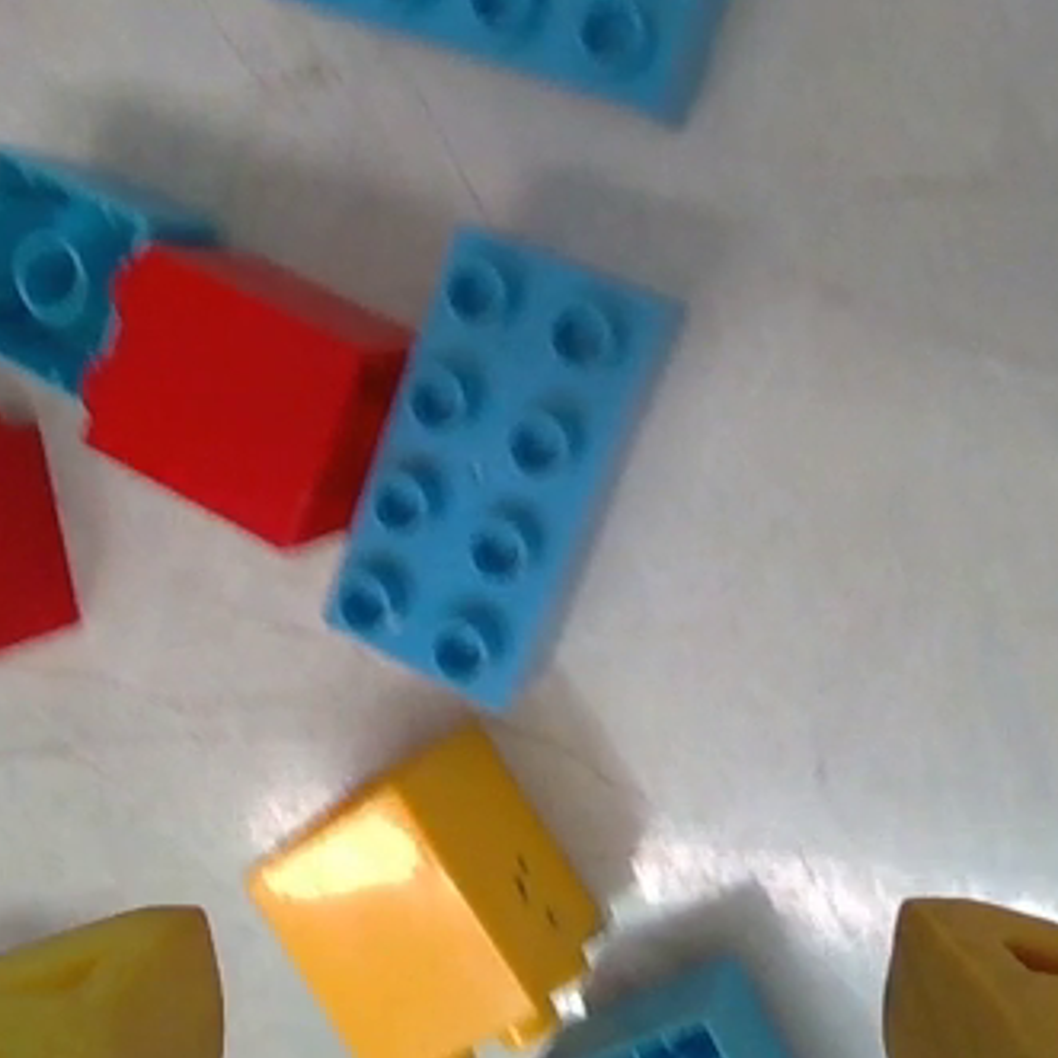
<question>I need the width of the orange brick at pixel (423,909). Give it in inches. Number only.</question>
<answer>1.7</answer>
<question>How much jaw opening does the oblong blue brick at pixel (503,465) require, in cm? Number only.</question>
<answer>3.2</answer>
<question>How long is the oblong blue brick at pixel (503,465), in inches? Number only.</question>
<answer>2.5</answer>
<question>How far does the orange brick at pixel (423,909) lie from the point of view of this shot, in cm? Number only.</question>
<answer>17.8</answer>
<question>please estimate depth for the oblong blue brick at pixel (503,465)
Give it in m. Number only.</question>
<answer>0.177</answer>
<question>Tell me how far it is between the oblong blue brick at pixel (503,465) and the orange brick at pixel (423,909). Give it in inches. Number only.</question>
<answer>2.5</answer>
